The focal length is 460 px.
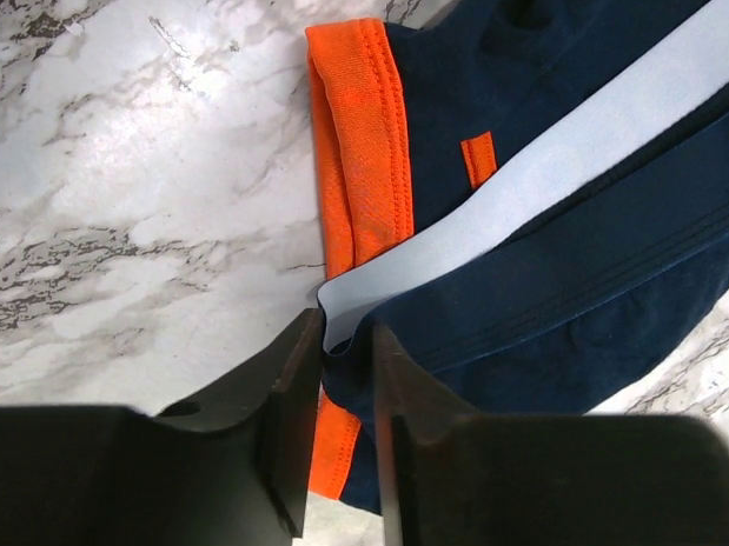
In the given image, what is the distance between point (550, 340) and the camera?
0.510ft

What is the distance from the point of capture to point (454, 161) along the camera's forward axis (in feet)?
0.457

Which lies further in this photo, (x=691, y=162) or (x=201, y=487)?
(x=691, y=162)

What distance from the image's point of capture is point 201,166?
134mm

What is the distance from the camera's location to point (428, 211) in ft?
0.474

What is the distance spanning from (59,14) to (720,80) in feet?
0.575

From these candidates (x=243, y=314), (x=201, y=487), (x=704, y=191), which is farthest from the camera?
(x=243, y=314)

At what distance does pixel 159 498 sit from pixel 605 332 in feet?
0.479

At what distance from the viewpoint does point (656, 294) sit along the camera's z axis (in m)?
0.144

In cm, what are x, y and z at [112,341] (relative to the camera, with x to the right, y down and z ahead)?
(-8.5, 2.3, 15.3)

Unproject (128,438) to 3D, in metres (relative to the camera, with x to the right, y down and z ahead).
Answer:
(-0.020, 0.014, 0.040)

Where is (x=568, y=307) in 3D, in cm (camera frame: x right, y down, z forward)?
(6.4, 1.1, 14.3)

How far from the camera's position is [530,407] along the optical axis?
16.1cm

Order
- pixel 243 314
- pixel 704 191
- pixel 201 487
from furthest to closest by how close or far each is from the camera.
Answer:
pixel 243 314, pixel 704 191, pixel 201 487

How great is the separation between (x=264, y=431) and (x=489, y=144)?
0.104 metres

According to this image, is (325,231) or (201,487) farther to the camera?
(325,231)

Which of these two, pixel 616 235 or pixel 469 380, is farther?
pixel 469 380

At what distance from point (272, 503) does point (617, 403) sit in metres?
0.189

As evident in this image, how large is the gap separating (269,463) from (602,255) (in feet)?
0.374

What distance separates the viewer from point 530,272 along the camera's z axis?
146mm

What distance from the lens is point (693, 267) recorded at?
13.8cm

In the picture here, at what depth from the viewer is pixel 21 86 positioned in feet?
0.386

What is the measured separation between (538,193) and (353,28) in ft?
0.236
